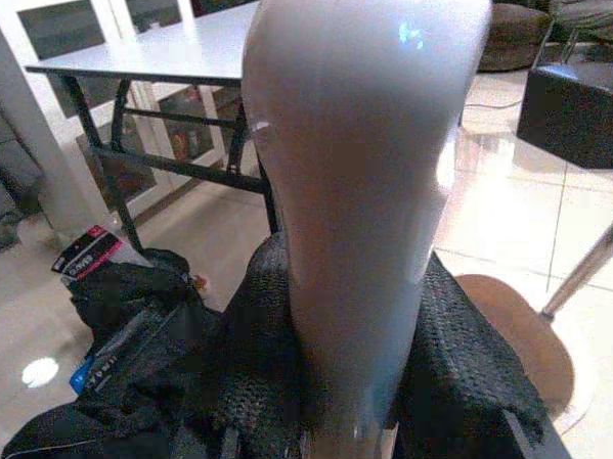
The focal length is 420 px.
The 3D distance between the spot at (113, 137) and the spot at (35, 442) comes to 701 mm.
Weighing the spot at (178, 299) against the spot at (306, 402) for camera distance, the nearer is the spot at (306, 402).
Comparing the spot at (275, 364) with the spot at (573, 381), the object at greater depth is the spot at (573, 381).
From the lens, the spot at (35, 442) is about 523 mm away.
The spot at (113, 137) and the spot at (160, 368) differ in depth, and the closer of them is the spot at (160, 368).
